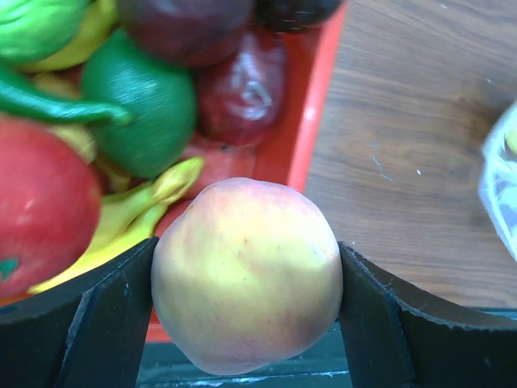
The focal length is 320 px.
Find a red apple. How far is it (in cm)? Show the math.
Location: (241, 90)
Opposite edges: (196, 85), (285, 85)
Size in the image = 285 - 196 = 89 px
True size ≈ 5.9 cm
Depth = focal length * true size / size in the image = 320 * 5.9 / 89 = 21.2 cm
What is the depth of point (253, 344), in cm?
10.3
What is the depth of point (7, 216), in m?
0.124
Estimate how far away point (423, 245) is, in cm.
38.0
